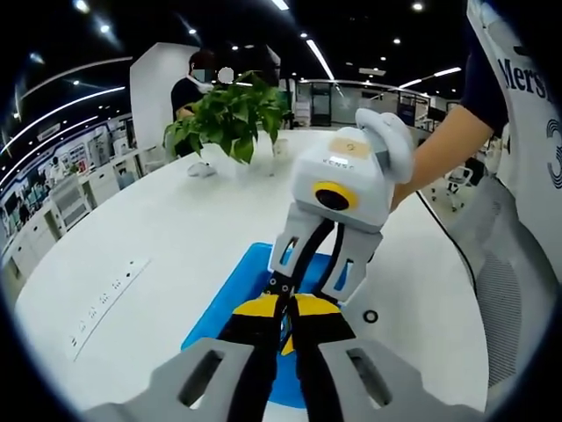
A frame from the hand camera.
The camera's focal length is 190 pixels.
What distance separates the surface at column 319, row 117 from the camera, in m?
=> about 5.72 metres
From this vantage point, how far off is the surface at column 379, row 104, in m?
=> about 4.77 metres
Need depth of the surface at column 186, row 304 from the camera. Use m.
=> about 0.21 metres
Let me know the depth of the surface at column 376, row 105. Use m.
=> about 4.83 metres
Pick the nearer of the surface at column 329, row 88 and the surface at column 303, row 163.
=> the surface at column 303, row 163
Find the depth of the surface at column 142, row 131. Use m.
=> about 2.33 metres
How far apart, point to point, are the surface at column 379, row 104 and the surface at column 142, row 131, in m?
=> about 6.50 metres
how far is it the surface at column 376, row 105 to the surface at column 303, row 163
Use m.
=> about 6.59 metres
